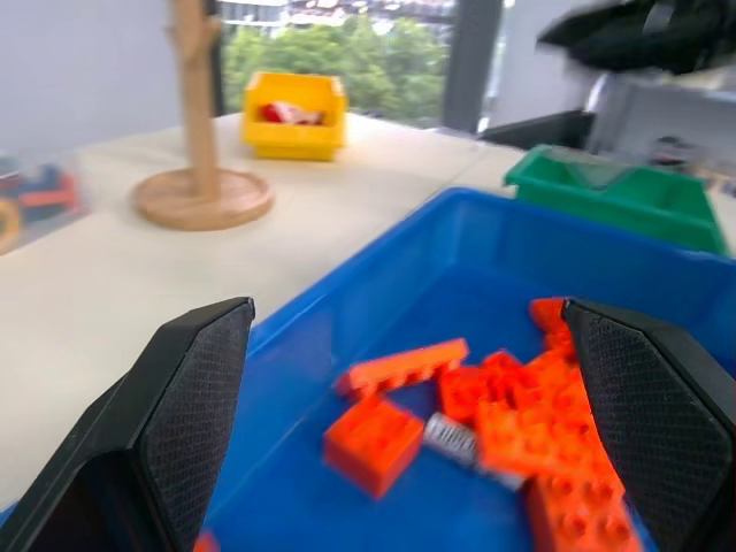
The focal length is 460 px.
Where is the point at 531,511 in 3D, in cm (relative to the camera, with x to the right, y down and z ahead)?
(6.6, 9.5, 18.5)

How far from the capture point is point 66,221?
1.202 ft

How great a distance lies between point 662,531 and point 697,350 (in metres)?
0.028

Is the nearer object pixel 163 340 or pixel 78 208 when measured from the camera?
pixel 163 340

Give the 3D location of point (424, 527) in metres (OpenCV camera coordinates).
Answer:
(0.021, 0.099, 0.181)

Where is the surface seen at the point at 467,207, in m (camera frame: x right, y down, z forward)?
(0.072, -0.055, 0.337)

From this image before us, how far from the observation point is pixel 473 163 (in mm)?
604

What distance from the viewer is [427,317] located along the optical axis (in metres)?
0.294

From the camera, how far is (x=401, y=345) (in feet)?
0.881

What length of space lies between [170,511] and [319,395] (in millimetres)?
168

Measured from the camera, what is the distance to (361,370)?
217mm

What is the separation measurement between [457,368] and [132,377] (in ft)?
0.630

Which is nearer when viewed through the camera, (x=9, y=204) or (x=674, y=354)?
(x=674, y=354)

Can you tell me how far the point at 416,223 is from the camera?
28.3cm

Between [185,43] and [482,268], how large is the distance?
28.5cm

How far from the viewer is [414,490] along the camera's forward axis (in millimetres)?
194

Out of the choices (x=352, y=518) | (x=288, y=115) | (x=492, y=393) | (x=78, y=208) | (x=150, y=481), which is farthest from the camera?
(x=288, y=115)

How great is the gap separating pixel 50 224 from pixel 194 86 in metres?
0.160

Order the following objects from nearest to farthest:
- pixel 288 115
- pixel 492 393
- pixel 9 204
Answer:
pixel 492 393 → pixel 9 204 → pixel 288 115

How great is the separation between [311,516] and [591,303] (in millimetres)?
143

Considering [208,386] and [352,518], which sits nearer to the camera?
[208,386]

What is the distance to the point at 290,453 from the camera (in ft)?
0.666

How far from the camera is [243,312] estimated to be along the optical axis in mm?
96
